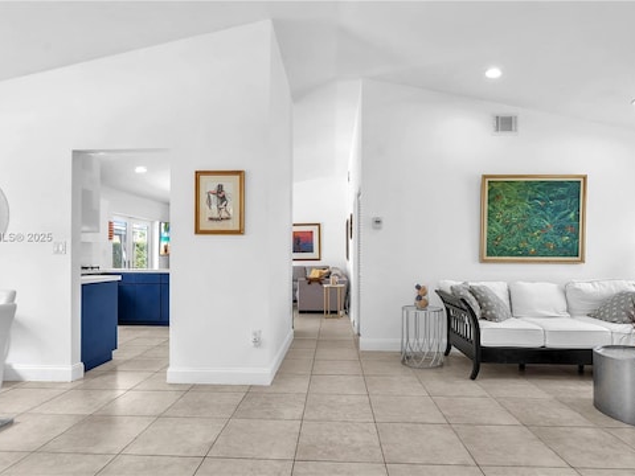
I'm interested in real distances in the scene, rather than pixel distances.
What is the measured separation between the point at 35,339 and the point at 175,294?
132cm

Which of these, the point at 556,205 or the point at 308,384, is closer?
the point at 308,384

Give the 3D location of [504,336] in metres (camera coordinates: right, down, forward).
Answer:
(1.68, 0.89, 4.13)

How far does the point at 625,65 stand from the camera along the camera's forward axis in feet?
13.1

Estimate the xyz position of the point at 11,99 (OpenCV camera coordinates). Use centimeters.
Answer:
(-273, -123, 396)

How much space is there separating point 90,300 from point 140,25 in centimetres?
253

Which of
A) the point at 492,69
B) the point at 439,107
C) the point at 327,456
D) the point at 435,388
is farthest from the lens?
the point at 439,107

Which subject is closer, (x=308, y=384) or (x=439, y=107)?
(x=308, y=384)

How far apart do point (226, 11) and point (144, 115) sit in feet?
3.70

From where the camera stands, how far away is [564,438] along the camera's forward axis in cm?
282

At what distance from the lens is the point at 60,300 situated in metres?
3.90

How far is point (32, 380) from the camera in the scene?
12.7 feet

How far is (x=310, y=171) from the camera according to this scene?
9.62 metres

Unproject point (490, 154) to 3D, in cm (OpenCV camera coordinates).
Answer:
(198, -97, 527)

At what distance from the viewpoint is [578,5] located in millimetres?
3318

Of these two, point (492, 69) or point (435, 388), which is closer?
point (435, 388)

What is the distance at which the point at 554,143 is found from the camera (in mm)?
5231

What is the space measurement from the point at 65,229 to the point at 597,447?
166 inches

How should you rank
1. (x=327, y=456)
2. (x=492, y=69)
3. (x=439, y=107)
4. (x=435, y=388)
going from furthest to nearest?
(x=439, y=107) > (x=492, y=69) > (x=435, y=388) > (x=327, y=456)

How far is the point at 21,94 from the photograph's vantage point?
396cm

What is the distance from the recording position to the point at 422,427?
2949mm

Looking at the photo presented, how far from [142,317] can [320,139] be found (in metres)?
4.07

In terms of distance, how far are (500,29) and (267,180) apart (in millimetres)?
2302
